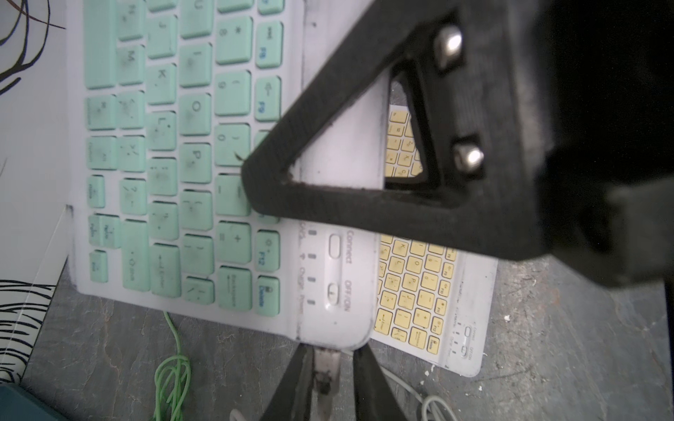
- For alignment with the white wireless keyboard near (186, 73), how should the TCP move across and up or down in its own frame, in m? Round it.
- Go 0.06 m to the left and 0.09 m up.
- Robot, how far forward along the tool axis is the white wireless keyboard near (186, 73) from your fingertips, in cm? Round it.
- Approx. 4 cm.
